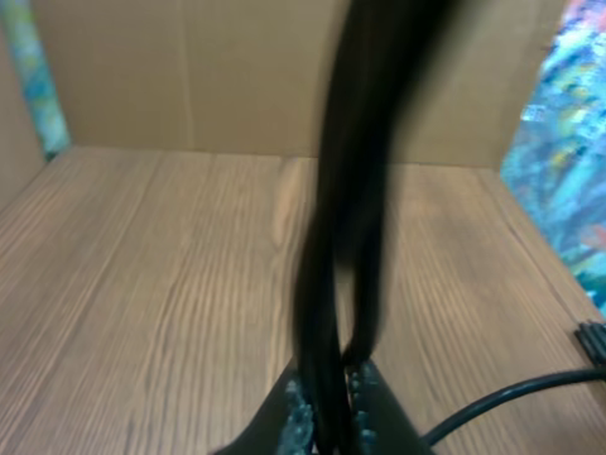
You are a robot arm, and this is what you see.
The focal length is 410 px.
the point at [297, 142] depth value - 30.0 inches
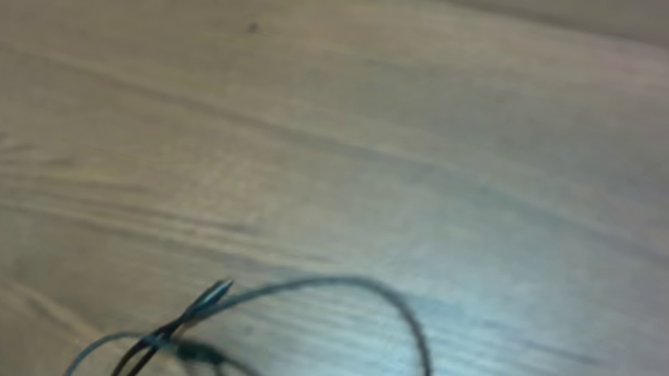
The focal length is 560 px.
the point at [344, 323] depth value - 16.3 inches
